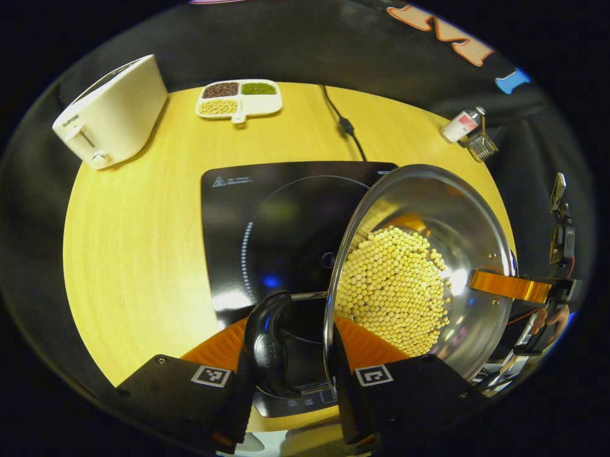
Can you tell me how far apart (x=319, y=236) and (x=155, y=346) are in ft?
0.84

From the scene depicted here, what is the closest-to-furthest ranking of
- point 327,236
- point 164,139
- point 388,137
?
1. point 327,236
2. point 164,139
3. point 388,137

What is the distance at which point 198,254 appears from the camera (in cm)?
21.3

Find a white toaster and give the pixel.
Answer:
[108, 117]

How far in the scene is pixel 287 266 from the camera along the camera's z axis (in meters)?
0.19

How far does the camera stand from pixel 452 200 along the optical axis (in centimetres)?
18.9

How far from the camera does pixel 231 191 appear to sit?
196mm

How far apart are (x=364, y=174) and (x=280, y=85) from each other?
1.157 ft

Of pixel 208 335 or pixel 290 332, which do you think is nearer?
pixel 290 332

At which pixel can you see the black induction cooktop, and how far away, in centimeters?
(267,222), 19.5 centimeters

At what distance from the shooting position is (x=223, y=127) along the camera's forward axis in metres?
0.28

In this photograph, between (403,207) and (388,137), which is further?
(388,137)

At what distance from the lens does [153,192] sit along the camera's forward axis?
21.8 cm

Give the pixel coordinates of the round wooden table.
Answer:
(140, 241)

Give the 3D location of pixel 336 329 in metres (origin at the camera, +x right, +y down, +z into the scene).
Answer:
(0.020, 0.070, 0.108)

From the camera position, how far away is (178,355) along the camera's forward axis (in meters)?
0.16

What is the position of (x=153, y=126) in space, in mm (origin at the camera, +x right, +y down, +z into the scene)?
(-270, -214, 246)

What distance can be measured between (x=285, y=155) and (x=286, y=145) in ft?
0.08

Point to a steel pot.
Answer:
(461, 222)

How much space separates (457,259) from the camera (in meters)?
0.21

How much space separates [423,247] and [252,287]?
0.20 meters
